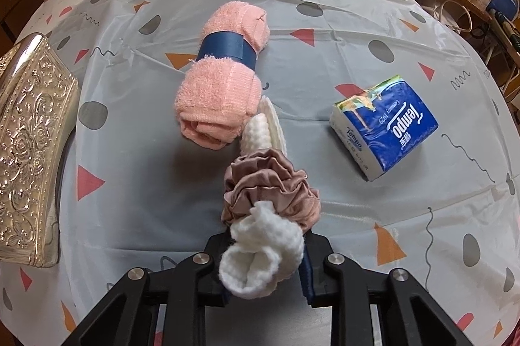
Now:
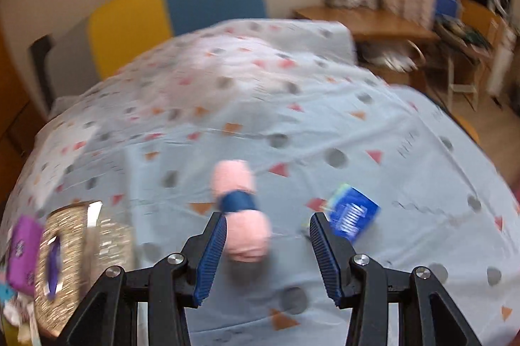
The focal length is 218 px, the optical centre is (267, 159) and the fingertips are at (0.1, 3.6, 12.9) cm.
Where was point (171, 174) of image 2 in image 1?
[154, 21]
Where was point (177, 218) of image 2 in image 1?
[143, 72]
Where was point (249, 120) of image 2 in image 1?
out of view
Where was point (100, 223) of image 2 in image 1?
[35, 59]
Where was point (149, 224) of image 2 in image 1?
[105, 80]
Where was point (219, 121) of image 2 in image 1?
out of view
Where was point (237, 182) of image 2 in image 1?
[241, 24]
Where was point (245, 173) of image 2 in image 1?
[255, 19]
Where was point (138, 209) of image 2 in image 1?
[96, 59]
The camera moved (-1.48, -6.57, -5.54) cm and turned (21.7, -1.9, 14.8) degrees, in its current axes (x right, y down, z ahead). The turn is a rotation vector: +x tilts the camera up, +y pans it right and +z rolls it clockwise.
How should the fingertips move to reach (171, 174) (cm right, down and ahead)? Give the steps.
In image 1: (154, 21)
Lens distortion: too large to triangulate
Depth by eye ≈ 31.2 cm
Right of the camera ≈ -14.8 cm
Down from the camera ≈ 2.4 cm
Offset = (right, down, depth) - fingertips = (-14.8, 2.4, 31.2) - (0.1, 3.6, 12.9) = (-14.9, -1.2, 18.3) cm
Would closing now pinch that exact spot? no
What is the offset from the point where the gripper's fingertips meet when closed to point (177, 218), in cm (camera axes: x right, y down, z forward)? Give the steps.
In image 1: (143, 72)
Lens distortion: too large to triangulate
Depth by eye ≈ 26.8 cm
Right of the camera ≈ -12.1 cm
Down from the camera ≈ 8.0 cm
Offset = (right, down, depth) - fingertips = (-12.1, 8.0, 26.8) - (0.1, 3.6, 12.9) = (-12.2, 4.4, 13.9) cm
Would closing now pinch that exact spot? no
